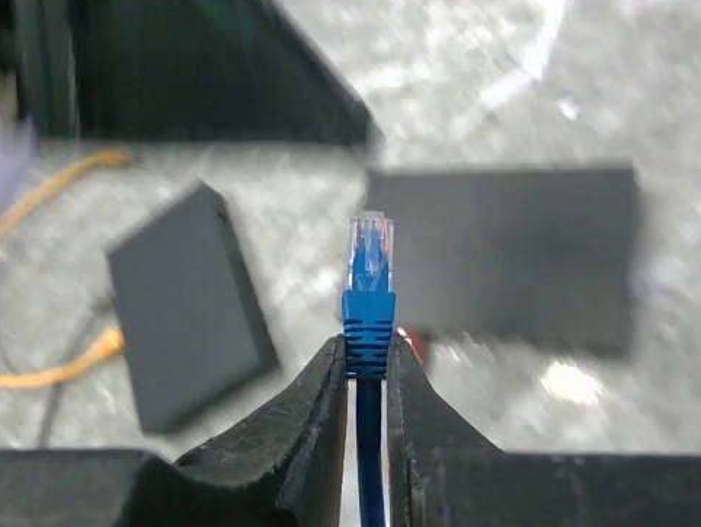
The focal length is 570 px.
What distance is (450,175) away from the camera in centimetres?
34.0

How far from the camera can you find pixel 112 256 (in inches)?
17.92

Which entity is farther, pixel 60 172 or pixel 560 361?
pixel 60 172

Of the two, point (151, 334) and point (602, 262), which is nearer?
point (602, 262)

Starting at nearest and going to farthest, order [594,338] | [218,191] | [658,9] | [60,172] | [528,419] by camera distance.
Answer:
[594,338], [528,419], [658,9], [218,191], [60,172]

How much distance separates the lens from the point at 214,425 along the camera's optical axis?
384 mm

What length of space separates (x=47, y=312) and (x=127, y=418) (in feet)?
0.49

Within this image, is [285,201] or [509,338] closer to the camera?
[509,338]

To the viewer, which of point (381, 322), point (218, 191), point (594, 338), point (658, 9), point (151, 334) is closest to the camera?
point (381, 322)

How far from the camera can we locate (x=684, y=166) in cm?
30.2

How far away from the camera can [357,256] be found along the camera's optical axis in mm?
145

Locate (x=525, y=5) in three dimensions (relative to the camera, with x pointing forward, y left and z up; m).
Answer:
(0.392, -0.121, 0.179)

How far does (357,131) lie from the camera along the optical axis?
149 millimetres

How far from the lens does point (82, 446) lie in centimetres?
43.2

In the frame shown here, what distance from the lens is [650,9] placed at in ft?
1.14

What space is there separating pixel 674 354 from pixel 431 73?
248mm

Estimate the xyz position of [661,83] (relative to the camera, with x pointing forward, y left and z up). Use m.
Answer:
(0.326, -0.182, 0.106)

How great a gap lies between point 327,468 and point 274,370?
277mm

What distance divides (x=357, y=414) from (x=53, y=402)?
1.329 ft

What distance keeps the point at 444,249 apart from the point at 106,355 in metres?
0.27

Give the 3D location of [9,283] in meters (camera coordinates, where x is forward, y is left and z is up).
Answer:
(0.550, 0.317, -0.019)

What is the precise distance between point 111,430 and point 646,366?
0.36 meters

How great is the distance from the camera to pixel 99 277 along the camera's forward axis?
492 mm
